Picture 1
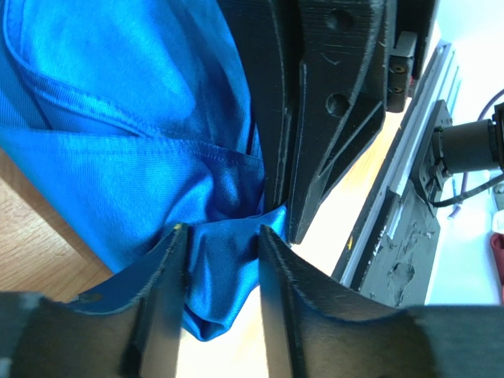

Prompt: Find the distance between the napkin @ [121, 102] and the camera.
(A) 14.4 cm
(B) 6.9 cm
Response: A

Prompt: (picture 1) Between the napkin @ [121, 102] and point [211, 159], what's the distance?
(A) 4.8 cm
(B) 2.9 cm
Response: A

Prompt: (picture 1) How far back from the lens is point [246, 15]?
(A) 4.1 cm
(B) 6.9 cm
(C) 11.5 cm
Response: C

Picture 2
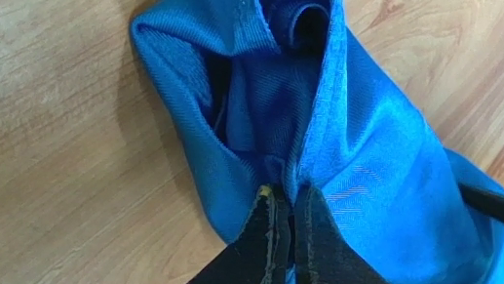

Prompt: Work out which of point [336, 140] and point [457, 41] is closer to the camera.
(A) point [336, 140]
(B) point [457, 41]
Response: A

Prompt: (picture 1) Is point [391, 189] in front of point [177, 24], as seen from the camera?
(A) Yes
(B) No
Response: B

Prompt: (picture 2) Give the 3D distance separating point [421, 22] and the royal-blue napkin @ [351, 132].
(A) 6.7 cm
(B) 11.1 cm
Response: B

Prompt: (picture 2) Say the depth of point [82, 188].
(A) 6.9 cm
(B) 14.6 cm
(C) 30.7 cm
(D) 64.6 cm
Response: B

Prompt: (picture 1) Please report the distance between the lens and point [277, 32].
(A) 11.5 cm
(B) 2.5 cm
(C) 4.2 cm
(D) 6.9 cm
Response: A

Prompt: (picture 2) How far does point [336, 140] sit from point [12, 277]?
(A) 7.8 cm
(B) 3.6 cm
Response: A

